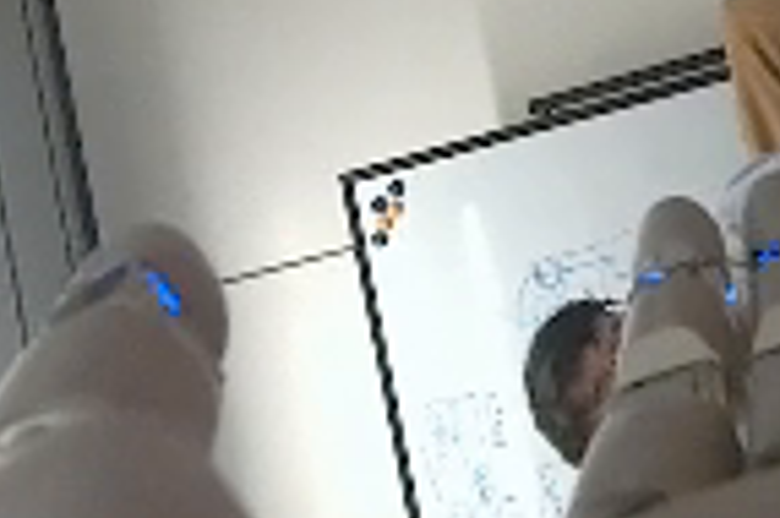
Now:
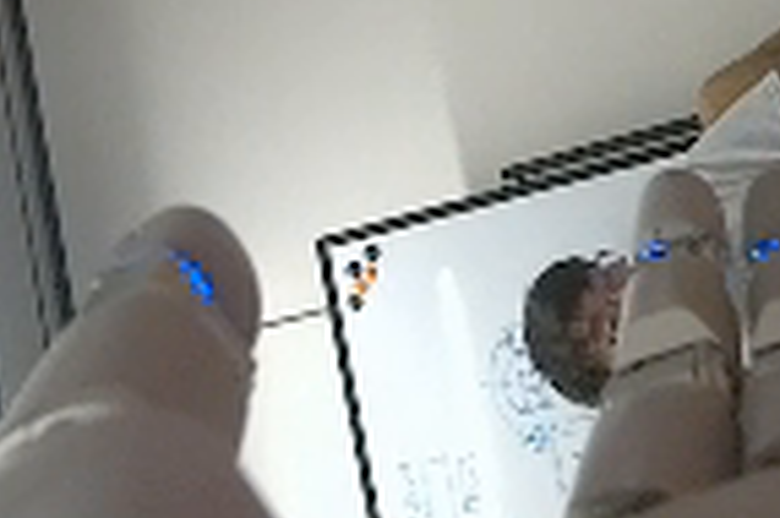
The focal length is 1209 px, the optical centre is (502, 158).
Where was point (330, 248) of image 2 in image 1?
[354, 182]
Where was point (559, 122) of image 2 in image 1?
[594, 48]
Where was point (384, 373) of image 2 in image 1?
[412, 311]
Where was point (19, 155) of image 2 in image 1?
[42, 93]
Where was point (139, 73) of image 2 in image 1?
[161, 10]
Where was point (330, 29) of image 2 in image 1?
out of view
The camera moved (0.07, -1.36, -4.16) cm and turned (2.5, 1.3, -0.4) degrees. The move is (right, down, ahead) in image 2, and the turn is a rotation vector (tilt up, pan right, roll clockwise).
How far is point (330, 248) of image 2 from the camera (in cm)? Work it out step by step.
In image 1: (354, 182)
Lens distortion: small, but non-square pixels can throw off triangulation
Depth by eye ≈ 219.2 cm
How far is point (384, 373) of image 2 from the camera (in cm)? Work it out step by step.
In image 1: (412, 311)
Lens distortion: small, but non-square pixels can throw off triangulation
Depth by eye ≈ 215.1 cm
